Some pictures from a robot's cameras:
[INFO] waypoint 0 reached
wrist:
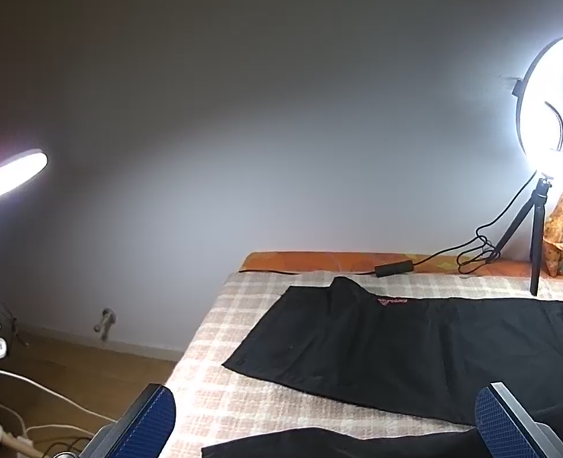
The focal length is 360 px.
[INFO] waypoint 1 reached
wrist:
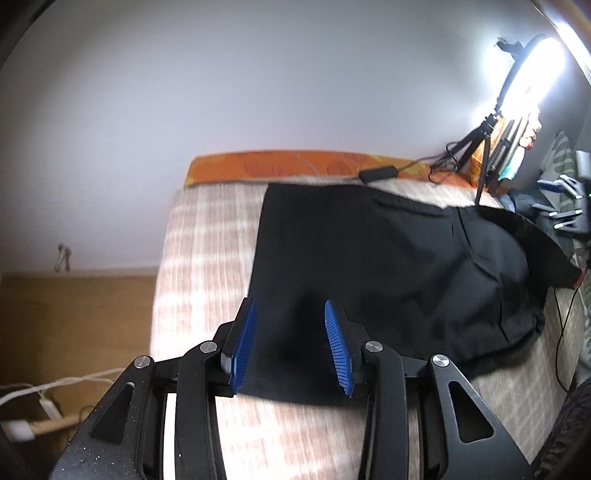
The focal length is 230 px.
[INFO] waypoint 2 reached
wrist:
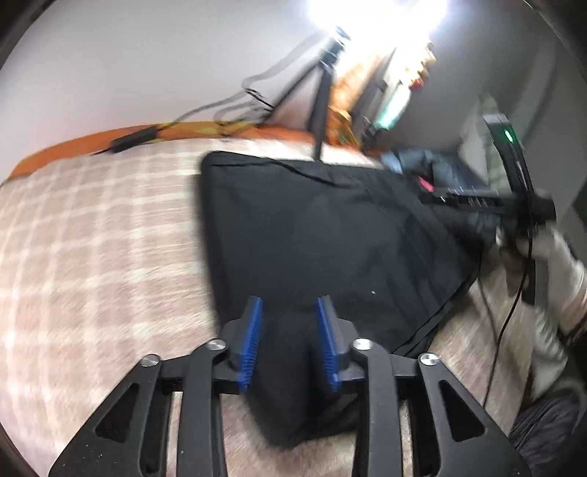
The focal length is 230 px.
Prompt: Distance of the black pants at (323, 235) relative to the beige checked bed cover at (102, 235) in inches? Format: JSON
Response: {"result_in": 6.9}

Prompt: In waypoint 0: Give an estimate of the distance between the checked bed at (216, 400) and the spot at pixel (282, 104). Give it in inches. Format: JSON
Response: {"result_in": 18.7}

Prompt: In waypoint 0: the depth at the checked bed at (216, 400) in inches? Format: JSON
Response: {"result_in": 14.1}

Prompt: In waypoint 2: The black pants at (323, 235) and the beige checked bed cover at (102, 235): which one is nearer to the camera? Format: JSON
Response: {"result": "beige checked bed cover"}

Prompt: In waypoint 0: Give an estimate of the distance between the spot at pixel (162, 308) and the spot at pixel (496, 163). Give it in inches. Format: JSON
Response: {"result_in": 31.4}

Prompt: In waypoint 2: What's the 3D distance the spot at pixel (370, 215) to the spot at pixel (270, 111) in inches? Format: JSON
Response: {"result_in": 8.9}

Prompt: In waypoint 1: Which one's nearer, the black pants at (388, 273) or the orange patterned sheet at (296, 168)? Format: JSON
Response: {"result": "black pants"}

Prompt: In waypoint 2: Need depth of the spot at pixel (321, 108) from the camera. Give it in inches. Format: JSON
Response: {"result_in": 11.6}

